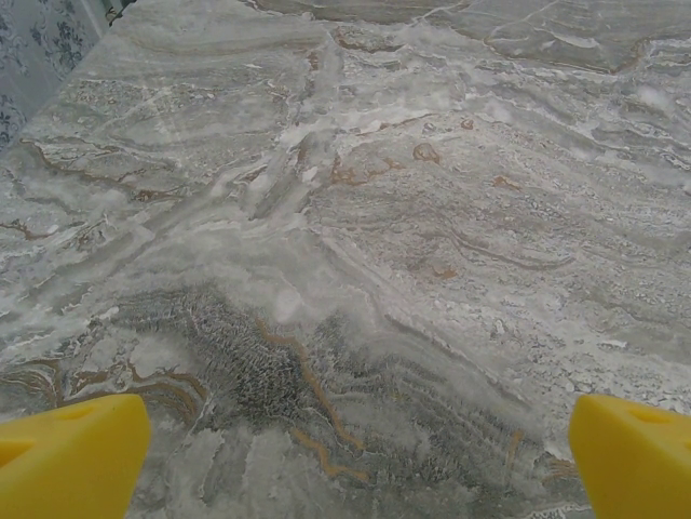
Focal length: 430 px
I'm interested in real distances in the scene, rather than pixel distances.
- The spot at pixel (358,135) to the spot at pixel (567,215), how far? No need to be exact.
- Approximately 11 cm.
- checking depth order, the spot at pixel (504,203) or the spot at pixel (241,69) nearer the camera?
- The spot at pixel (504,203).
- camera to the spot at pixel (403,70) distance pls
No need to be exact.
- Approximately 27 cm.
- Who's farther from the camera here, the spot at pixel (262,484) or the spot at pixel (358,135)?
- The spot at pixel (358,135).
